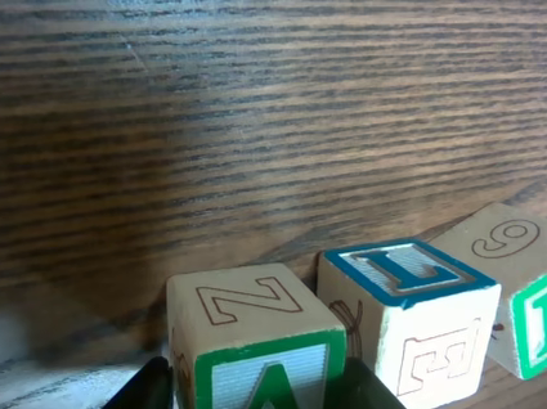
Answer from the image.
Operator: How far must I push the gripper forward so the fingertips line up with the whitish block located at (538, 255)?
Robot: 1.6 cm
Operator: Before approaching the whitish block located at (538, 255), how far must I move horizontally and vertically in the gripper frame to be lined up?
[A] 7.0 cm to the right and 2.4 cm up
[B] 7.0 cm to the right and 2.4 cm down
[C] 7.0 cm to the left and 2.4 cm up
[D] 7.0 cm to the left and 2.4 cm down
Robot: [A]
